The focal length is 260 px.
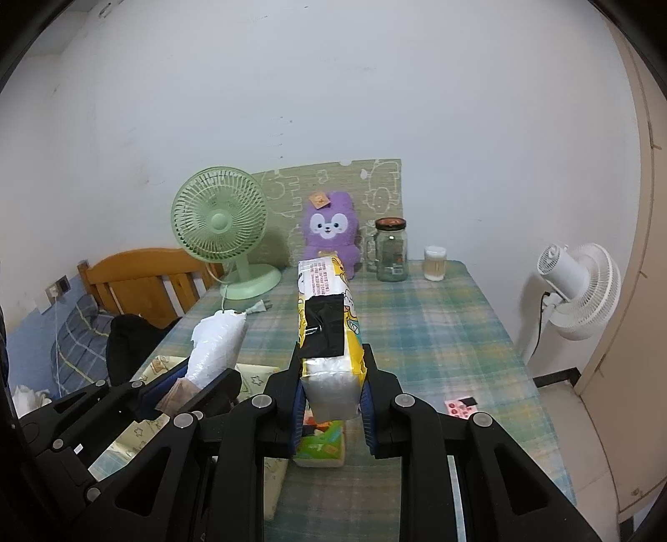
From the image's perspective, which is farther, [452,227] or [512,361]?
[452,227]

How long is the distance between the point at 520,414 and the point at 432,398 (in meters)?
0.133

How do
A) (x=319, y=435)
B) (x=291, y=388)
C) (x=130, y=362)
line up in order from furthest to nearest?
(x=130, y=362), (x=319, y=435), (x=291, y=388)

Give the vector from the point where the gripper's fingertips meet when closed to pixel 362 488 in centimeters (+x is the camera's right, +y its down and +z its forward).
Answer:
(3.2, 17.9, 8.2)

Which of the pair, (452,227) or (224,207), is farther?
(452,227)

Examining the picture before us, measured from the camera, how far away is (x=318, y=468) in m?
0.239

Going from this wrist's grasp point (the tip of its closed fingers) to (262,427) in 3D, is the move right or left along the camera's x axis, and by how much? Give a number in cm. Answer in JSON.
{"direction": "left", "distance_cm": 2.2}

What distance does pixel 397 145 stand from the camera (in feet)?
1.792

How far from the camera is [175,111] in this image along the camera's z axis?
52.5 cm

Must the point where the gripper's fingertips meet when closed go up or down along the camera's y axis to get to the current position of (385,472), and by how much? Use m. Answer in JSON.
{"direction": "down", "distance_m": 0.168}

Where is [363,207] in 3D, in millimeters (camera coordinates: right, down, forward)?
(84, -203, 637)

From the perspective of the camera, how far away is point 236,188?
46.8cm

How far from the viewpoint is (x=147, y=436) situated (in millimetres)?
225

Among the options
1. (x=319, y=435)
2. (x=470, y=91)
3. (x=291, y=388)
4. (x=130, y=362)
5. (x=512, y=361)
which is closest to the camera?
(x=291, y=388)

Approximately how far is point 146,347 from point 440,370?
921 mm

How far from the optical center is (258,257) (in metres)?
0.739

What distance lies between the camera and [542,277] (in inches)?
19.80

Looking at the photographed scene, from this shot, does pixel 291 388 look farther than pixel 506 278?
No

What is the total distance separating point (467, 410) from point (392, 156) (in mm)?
562

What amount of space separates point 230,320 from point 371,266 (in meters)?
0.555

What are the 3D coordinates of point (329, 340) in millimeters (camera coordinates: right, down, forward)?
(-1, 21, 97)

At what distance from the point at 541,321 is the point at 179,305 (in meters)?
1.226

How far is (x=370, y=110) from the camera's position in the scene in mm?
510

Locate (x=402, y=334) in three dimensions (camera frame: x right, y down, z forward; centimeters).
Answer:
(12.2, 8.2, 42.8)

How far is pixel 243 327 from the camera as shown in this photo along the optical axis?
0.154 meters

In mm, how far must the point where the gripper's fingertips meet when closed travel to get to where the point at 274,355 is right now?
316

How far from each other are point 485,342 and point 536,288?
1.712 feet
